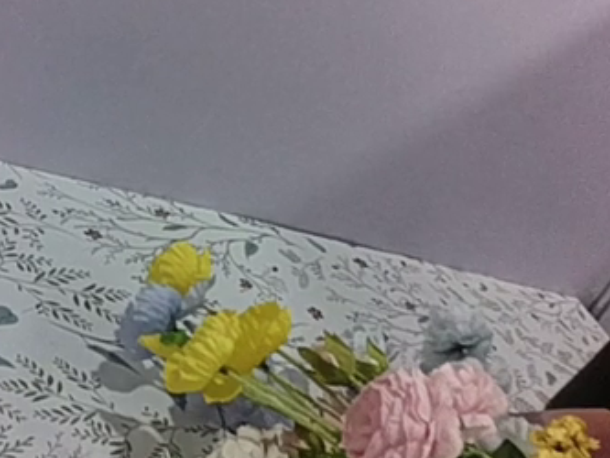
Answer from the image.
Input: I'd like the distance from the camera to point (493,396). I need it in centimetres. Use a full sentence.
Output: The z-distance from the camera to point (493,396) is 31.8 cm.
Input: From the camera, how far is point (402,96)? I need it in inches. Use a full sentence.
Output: Point (402,96) lies at roughly 24.9 in from the camera.
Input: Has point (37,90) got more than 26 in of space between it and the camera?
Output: no
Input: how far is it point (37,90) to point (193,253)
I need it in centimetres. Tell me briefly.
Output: Straight-line distance, point (37,90) to point (193,253): 22.6 cm.
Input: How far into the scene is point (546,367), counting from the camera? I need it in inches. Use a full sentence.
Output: From where the picture was taken, point (546,367) is about 28.2 in away.
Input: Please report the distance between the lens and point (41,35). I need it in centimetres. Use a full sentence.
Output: Point (41,35) sits 47.0 cm from the camera.
